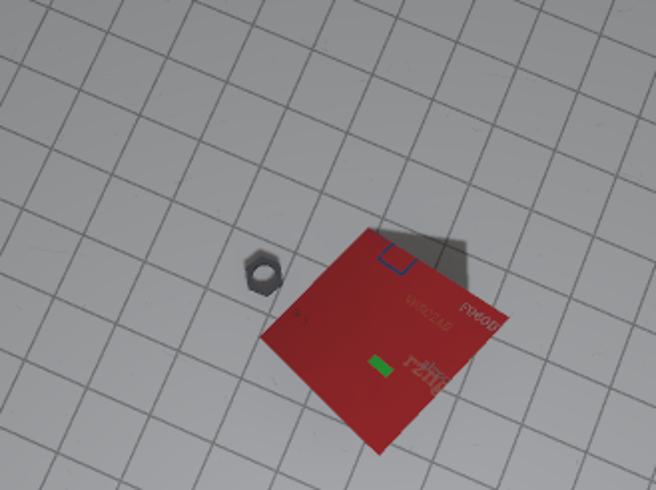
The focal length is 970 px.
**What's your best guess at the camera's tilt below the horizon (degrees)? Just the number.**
82

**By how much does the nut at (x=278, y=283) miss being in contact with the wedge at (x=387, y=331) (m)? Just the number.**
0.01

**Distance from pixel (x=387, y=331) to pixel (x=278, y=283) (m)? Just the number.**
0.06

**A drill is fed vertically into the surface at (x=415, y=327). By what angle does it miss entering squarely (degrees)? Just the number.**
50

